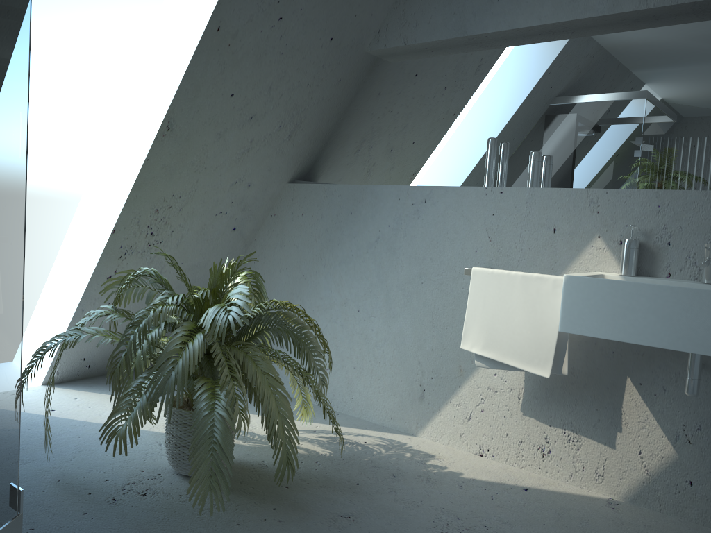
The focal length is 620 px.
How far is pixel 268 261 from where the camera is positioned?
3.65 meters

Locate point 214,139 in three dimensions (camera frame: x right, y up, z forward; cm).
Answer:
(-68, 61, 297)

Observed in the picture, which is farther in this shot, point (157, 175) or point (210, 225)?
point (210, 225)

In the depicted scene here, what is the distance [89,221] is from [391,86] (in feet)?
5.56

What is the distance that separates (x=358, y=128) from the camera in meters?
3.37

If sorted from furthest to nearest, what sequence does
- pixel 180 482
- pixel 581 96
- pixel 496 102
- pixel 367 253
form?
pixel 367 253 > pixel 496 102 > pixel 581 96 > pixel 180 482

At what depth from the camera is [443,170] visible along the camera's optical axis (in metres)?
3.05

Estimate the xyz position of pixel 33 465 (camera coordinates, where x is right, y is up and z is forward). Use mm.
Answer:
(-1258, -778, 2408)

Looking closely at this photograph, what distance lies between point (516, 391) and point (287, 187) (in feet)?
5.62

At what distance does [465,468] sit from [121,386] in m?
1.46

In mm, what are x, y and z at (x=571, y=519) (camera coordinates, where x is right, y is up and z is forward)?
(786, -923, 2245)

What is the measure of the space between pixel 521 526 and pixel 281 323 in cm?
117

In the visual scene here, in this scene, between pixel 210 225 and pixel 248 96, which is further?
pixel 210 225

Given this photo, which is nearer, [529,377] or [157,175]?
[529,377]

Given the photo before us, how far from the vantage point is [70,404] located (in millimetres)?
3170

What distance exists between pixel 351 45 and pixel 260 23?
1.92 ft

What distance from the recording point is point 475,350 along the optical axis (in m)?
2.58

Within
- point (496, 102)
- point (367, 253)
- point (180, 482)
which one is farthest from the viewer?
point (367, 253)

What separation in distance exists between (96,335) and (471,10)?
6.94 feet

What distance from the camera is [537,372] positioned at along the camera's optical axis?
2.43 meters

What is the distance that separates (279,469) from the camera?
7.06 ft

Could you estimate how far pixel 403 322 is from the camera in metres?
3.07

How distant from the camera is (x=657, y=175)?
2446 mm
